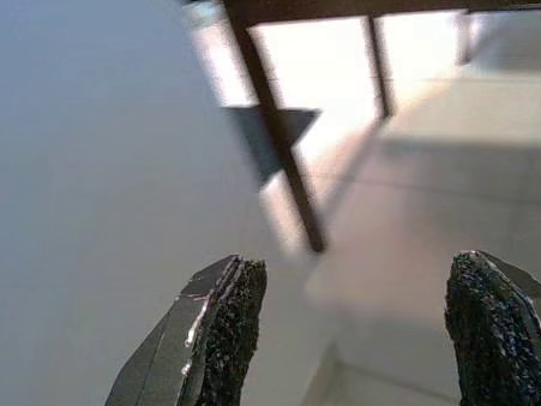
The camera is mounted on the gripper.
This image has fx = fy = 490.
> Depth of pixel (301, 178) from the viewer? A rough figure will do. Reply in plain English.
Around 104 centimetres.
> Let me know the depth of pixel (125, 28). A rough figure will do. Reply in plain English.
Somewhere near 44 centimetres.
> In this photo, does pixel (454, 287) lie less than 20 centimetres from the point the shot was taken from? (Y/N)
Y
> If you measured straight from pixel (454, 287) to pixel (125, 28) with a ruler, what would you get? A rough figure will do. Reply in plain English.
About 41 centimetres apart.
